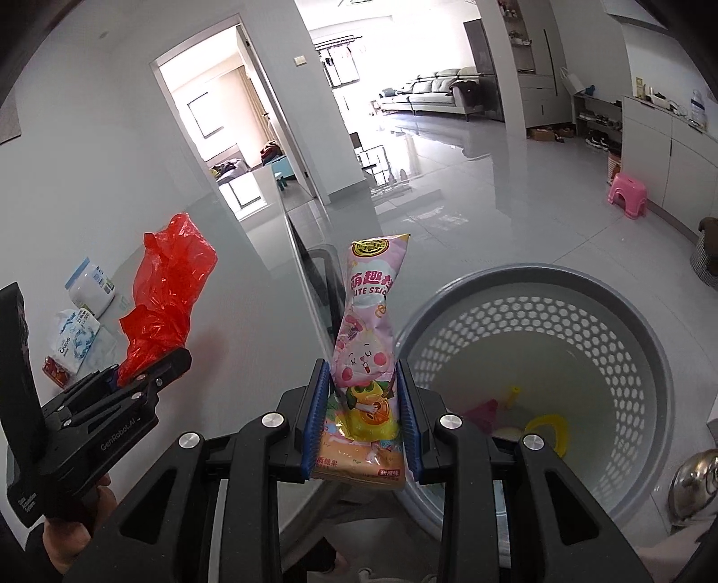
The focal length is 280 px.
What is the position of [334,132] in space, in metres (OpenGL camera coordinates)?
(-0.212, 1.441, -1.956)

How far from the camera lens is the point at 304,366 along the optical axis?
8.60 inches

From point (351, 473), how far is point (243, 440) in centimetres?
4.6

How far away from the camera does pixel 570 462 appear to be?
23.5cm

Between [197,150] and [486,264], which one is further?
[197,150]

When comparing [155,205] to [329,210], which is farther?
[329,210]

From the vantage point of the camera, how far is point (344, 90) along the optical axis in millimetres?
4875

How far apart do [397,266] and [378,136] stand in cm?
450.4

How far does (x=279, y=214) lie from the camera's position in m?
0.469

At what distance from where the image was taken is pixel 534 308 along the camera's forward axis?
25.9 cm

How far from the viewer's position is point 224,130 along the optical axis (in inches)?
171.47

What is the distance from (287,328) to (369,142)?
4.127 m

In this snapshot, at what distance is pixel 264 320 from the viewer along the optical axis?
0.273m

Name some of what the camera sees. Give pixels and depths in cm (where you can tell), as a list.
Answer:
- grey perforated bin [562,315]: 24.3 cm
- pink stool [628,194]
- steel pot [692,486]
- pink snack wrapper [369,332]: 11.4 cm
- tissue pack [73,334]
- white tub [91,287]

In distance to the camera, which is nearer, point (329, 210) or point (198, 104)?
point (329, 210)

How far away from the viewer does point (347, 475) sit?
0.300 ft

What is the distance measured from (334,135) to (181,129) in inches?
50.93

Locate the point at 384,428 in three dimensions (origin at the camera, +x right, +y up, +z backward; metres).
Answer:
(0.009, -0.047, -0.098)
